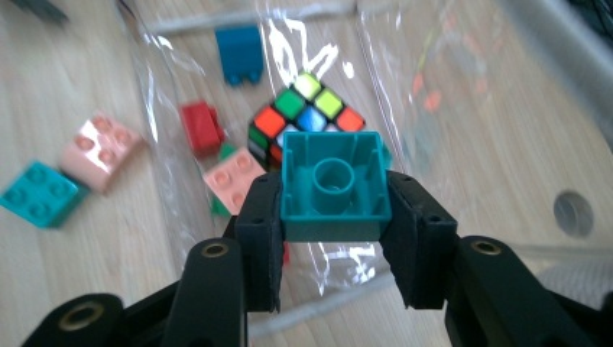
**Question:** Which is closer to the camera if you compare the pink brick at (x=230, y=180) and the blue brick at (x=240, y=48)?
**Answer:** the pink brick

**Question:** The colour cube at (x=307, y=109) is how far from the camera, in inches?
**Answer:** 7.9 in

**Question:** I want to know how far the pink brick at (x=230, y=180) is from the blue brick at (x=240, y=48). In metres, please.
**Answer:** 0.103 m

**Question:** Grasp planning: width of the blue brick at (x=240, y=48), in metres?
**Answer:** 0.032 m

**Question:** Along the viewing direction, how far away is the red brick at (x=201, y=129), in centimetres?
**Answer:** 20.9 cm

